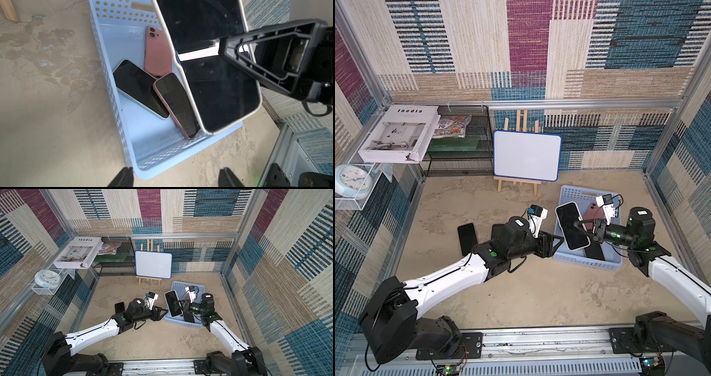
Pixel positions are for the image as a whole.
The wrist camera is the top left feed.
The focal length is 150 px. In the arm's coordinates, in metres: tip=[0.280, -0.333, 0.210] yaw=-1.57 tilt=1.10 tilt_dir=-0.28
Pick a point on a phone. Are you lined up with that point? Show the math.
Phone: at (201, 11)
Spot straight below the gripper: (124, 184)
Gap right in the picture ≈ -0.001 m
Gap up in the picture ≈ 0.107 m
Picture right, in the arm's axes = (cos(yaw), sin(yaw)) = (cos(-1.57), sin(-1.57)) = (0.001, -1.000)
Picture up, in the arm's axes = (-sin(yaw), cos(yaw)) = (1.000, 0.001)
Move = gap right × picture right + gap up × picture up = -0.001 × (0.001, -1.000) + 0.107 × (1.000, 0.001) = (0.107, 0.001) m
New position = tip + move = (0.280, -0.333) + (0.107, 0.001) = (0.387, -0.332) m
Distance to move = √(0.107² + 0.001²) = 0.107 m
Lined up (within 0.02 m)? 0.107 ≥ 0.02, so no
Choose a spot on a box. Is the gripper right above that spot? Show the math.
Box: at (111, 9)
Spot straight below the gripper: (124, 184)
Gap right in the picture ≈ -0.093 m
Gap up in the picture ≈ 0.295 m
Picture right, in the arm's axes = (cos(yaw), sin(yaw)) = (cos(-1.57), sin(-1.57)) = (0.001, -1.000)
Picture up, in the arm's axes = (-sin(yaw), cos(yaw)) = (1.000, 0.001)
Move = gap right × picture right + gap up × picture up = -0.093 × (0.001, -1.000) + 0.295 × (1.000, 0.001) = (0.295, 0.093) m
New position = tip + move = (0.280, -0.333) + (0.295, 0.093) = (0.575, -0.240) m
Distance to move = √(0.295² + 0.093²) = 0.309 m
Lined up (within 0.02 m)? 0.309 ≥ 0.02, so no
